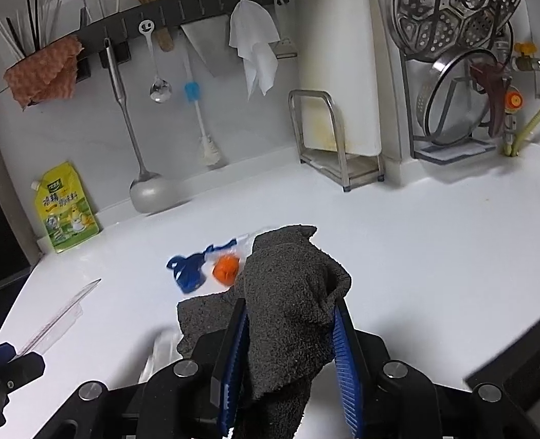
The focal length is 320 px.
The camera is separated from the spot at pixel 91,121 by 22.3 inches.
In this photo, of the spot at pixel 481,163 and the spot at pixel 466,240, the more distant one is the spot at pixel 481,163.
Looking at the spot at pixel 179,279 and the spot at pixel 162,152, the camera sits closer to the spot at pixel 179,279.
